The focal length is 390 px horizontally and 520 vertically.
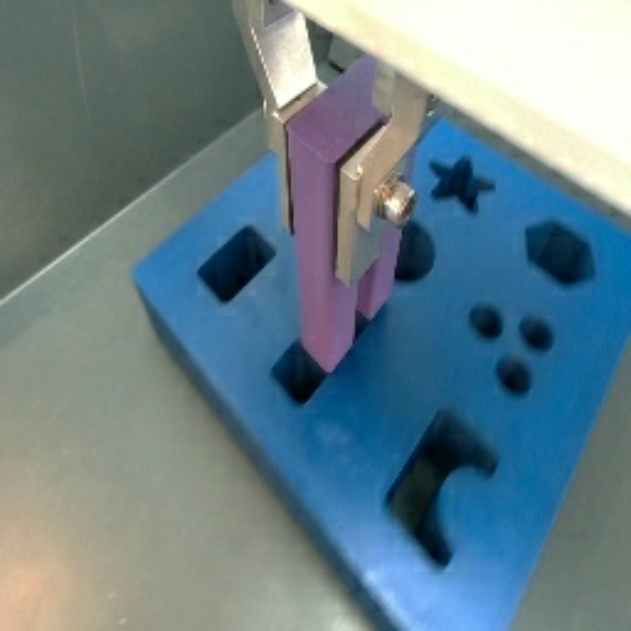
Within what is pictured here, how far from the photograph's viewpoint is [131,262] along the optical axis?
297 mm

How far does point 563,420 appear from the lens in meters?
0.18

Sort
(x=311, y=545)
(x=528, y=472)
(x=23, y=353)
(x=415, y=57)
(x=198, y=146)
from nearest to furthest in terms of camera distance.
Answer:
(x=415, y=57), (x=528, y=472), (x=311, y=545), (x=23, y=353), (x=198, y=146)

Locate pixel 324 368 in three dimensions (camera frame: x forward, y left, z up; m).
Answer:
(0.195, -0.008, -0.020)

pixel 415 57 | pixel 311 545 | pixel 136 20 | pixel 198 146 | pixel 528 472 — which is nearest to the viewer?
pixel 415 57

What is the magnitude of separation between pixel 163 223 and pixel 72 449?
14.8 centimetres

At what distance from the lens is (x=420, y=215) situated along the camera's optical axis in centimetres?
24.5

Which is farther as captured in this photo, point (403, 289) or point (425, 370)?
point (403, 289)

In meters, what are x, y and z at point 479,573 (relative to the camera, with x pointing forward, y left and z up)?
(0.153, -0.069, -0.078)

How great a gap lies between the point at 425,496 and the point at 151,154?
0.29 meters

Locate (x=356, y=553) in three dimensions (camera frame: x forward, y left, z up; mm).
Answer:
(157, -20, -73)

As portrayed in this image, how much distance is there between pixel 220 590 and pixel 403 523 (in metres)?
0.10

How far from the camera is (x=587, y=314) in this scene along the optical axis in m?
0.21

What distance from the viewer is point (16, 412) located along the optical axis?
0.24 meters

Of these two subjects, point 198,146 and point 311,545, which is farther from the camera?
point 198,146

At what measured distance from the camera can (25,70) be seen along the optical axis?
0.25 metres

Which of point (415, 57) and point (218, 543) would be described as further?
point (218, 543)

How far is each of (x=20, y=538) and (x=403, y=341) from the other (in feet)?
0.73

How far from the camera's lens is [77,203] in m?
0.30

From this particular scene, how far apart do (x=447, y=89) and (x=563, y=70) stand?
1.9 centimetres

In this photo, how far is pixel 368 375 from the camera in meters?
0.19

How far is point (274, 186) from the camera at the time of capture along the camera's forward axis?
25.9cm

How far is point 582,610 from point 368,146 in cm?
20.4
